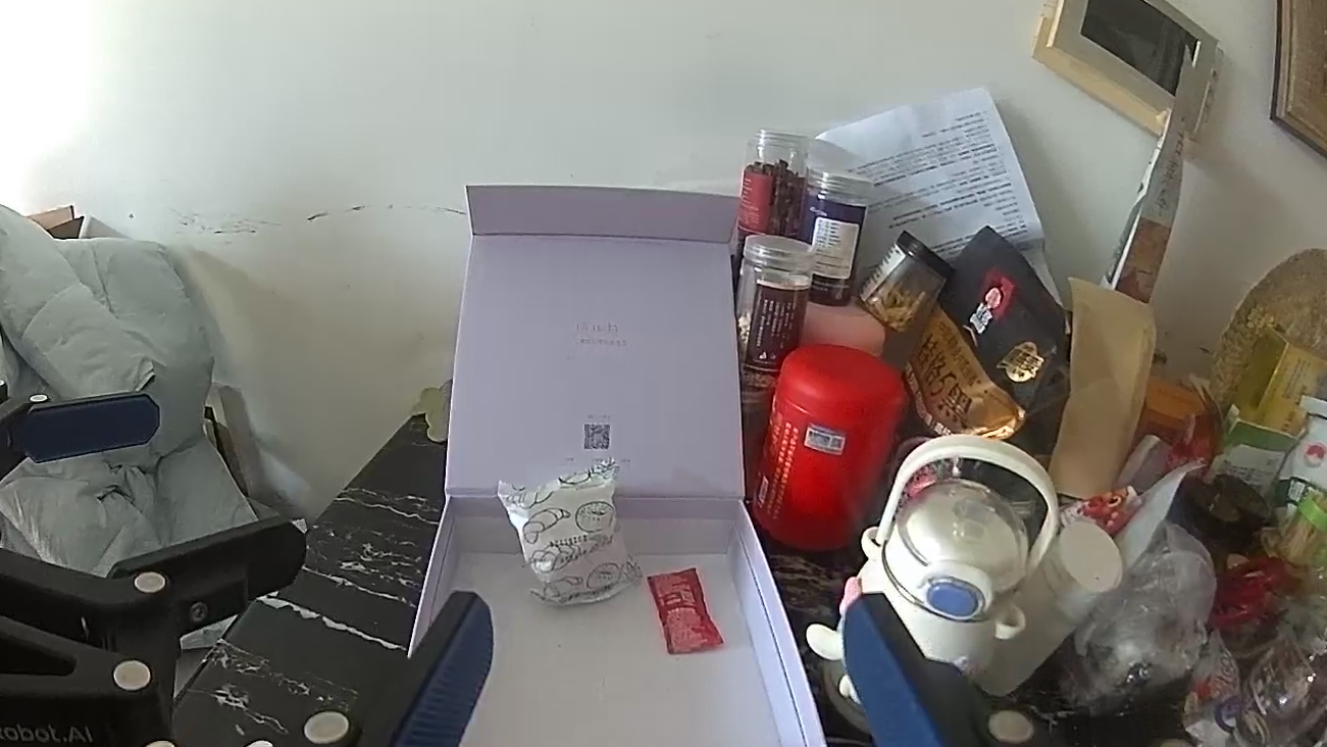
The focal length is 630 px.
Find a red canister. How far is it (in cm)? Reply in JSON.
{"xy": [838, 403], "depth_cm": 44.7}
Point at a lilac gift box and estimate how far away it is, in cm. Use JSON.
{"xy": [596, 334], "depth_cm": 49.2}
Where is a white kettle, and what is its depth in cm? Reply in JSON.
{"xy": [947, 555], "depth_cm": 28.8}
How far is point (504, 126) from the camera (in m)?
0.595
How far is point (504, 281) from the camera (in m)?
0.495
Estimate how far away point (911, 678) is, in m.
0.083
